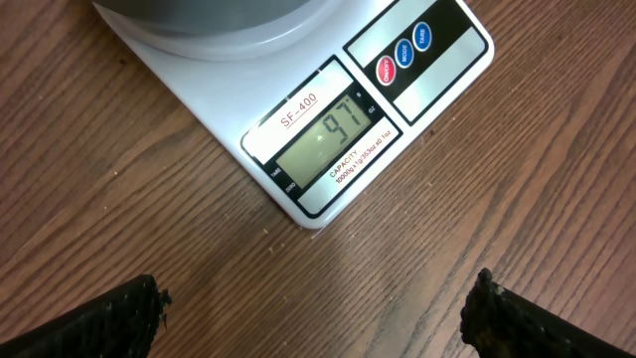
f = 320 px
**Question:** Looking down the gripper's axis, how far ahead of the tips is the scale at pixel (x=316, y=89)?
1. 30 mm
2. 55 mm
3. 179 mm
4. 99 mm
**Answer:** 4. 99 mm

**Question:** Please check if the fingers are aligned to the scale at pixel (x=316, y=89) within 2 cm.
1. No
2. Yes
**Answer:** 1. No

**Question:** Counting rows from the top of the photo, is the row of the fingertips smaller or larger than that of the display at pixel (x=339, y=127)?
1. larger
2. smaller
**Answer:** 1. larger

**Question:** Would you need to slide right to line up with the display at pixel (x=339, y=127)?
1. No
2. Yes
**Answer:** 2. Yes

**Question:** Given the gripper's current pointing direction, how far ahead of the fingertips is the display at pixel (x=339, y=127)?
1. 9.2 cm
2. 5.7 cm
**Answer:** 1. 9.2 cm

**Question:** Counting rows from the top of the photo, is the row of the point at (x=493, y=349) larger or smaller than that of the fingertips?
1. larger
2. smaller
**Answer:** 1. larger

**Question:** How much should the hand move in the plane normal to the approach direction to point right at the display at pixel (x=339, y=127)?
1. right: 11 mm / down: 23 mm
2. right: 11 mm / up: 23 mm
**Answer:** 2. right: 11 mm / up: 23 mm

